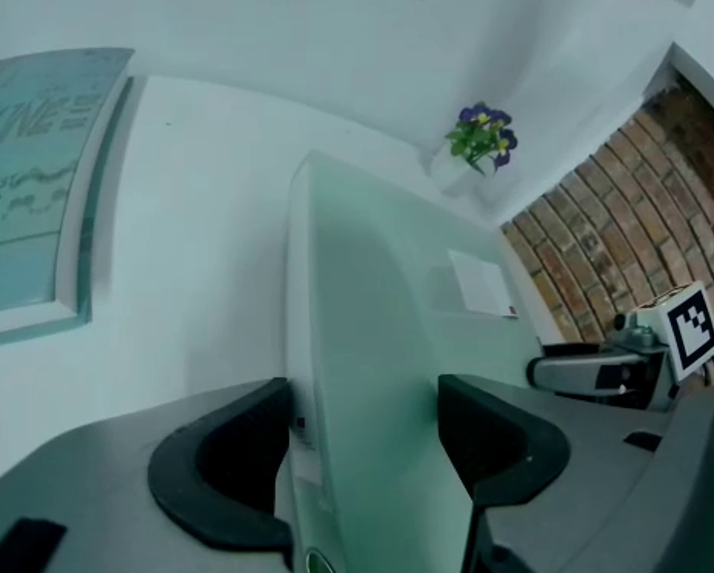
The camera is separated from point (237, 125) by 6.8 in.
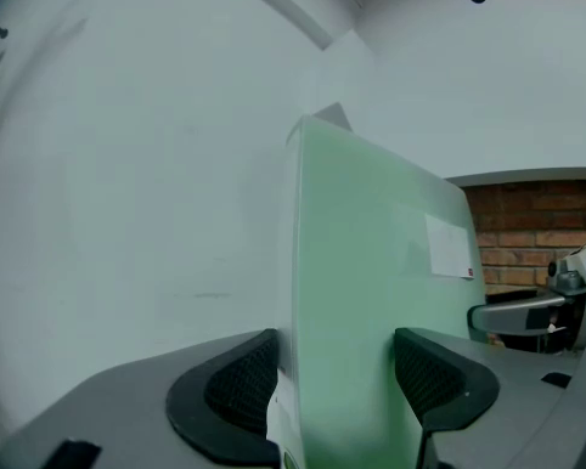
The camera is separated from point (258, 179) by 18.9 in.
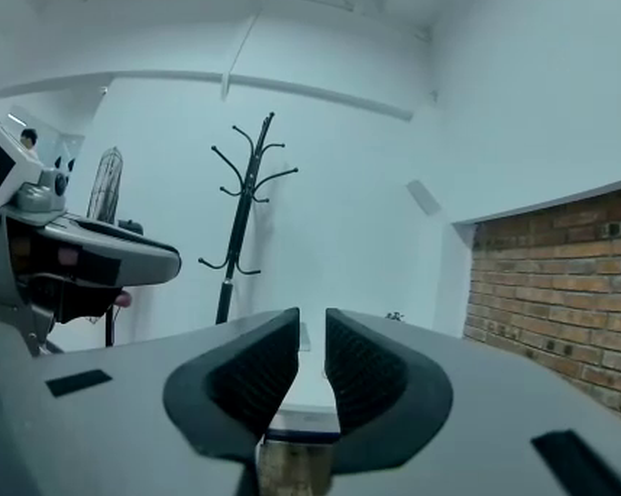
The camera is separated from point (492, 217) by 32.0 in.
